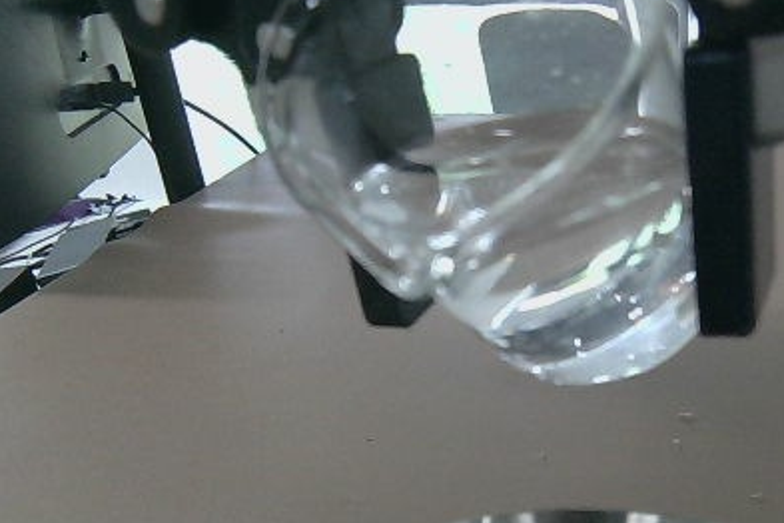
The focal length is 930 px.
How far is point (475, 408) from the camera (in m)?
0.507
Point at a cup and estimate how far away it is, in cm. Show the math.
Pixel: (473, 104)
Opposite edges: (269, 149), (684, 138)
Size in the image = sqrt((684 - 269)^2 + (149 - 138)^2) = 415 px
True size ≈ 5.0 cm
Depth = focal length * true size / size in the image = 930 * 5.0 / 415 = 11.2 cm
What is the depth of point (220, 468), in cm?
47.4
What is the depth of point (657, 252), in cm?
11.8
